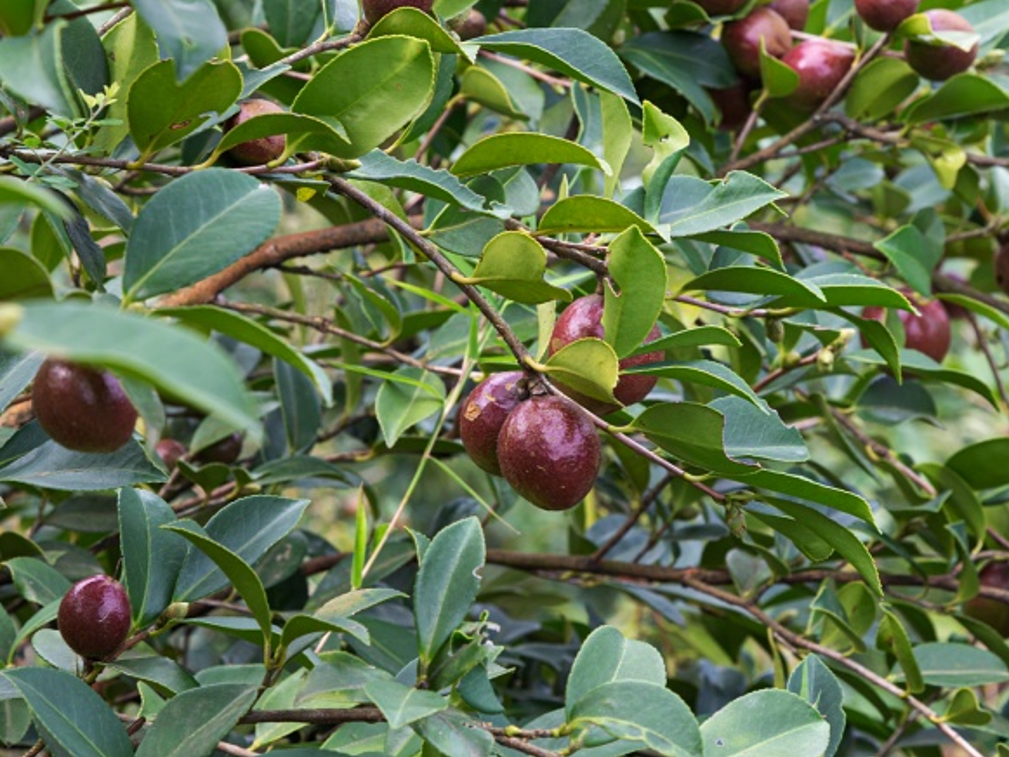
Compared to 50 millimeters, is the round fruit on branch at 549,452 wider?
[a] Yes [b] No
[b] No
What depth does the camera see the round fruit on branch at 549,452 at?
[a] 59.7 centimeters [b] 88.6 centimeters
[a] 59.7 centimeters
